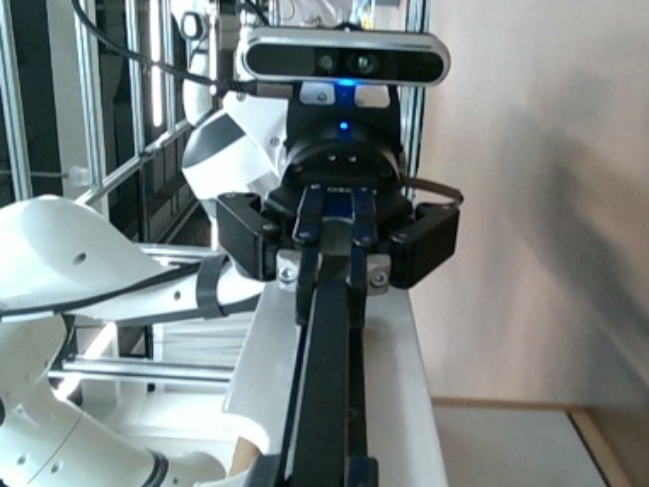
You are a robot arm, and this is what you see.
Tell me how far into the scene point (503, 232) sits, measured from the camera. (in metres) 0.623 metres
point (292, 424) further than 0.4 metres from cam No
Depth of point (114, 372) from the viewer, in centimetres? 159.7 centimetres
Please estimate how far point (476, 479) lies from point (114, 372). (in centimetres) 139.1 centimetres
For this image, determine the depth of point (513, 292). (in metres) 0.576 metres
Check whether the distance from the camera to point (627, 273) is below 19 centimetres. No
